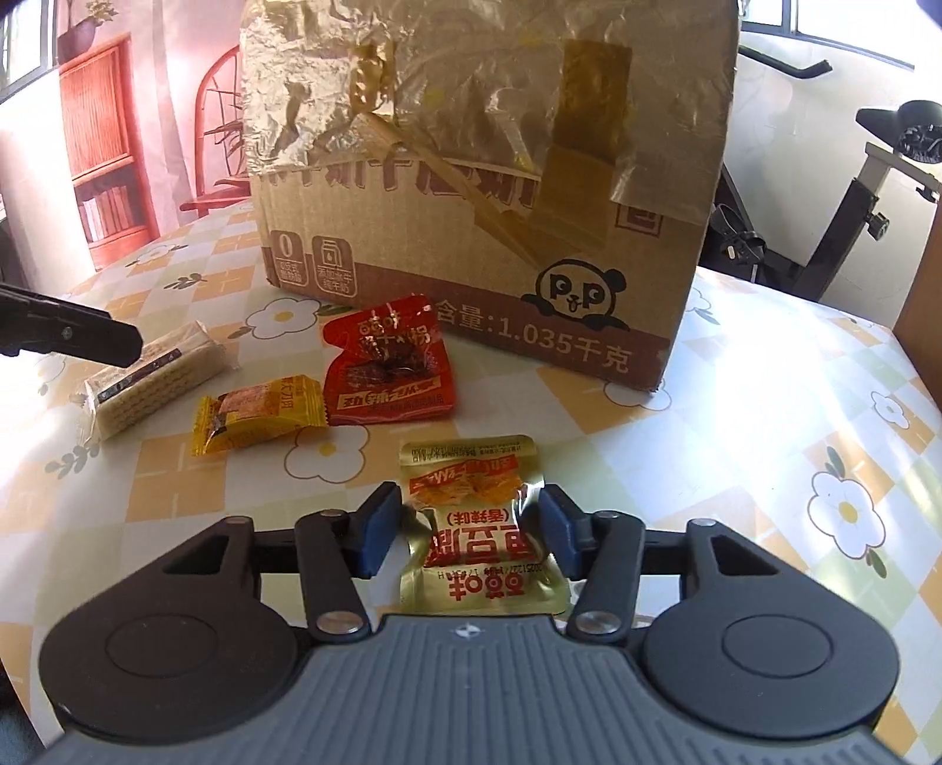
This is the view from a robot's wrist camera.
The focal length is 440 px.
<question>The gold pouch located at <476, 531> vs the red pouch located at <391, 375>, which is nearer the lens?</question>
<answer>the gold pouch</answer>
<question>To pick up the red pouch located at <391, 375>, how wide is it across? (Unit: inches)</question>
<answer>2.6 inches</answer>
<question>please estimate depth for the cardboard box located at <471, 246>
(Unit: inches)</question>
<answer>8.6 inches</answer>
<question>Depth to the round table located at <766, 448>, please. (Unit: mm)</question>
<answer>191 millimetres</answer>
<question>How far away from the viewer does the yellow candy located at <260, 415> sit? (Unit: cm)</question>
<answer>18.5 centimetres</answer>
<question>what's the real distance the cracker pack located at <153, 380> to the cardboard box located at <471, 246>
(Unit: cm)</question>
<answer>19.1 centimetres</answer>
